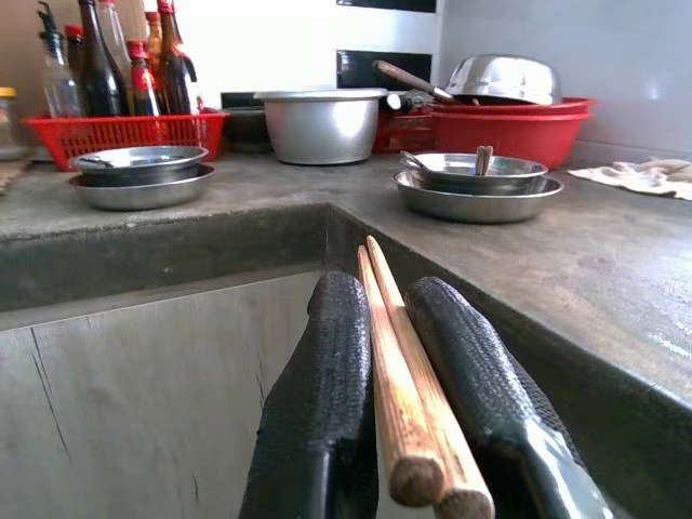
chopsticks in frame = yes
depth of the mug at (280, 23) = not found
